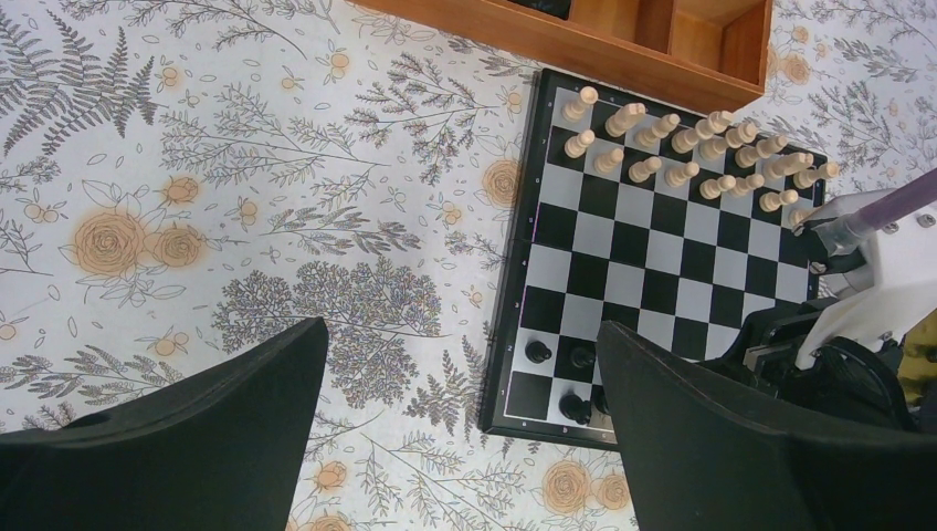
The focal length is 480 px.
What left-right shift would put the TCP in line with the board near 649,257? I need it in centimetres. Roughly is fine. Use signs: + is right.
14
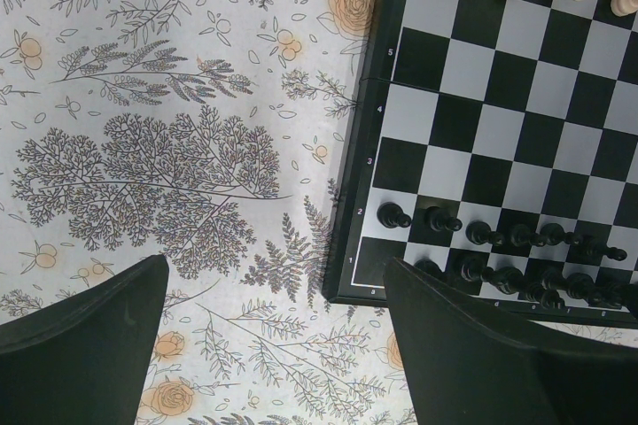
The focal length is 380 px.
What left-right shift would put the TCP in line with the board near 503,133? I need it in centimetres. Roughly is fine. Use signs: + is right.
15
